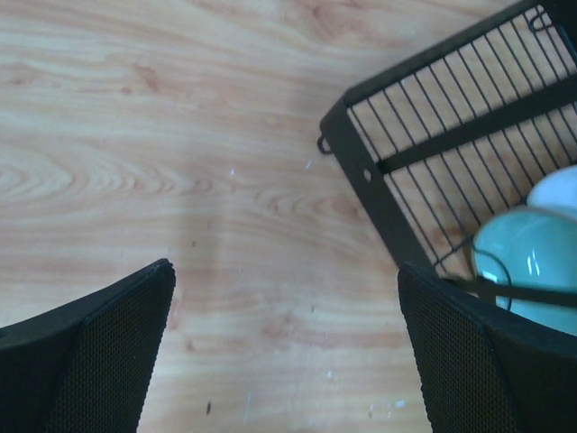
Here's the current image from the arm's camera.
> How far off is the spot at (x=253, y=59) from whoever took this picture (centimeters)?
About 33 cm.
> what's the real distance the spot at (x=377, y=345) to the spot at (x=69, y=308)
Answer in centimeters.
About 28 cm.
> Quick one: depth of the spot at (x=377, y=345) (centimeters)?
About 33 cm.
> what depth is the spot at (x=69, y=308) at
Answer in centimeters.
About 10 cm.
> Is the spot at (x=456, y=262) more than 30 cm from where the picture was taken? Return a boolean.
True
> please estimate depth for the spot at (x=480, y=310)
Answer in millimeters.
About 96 mm.
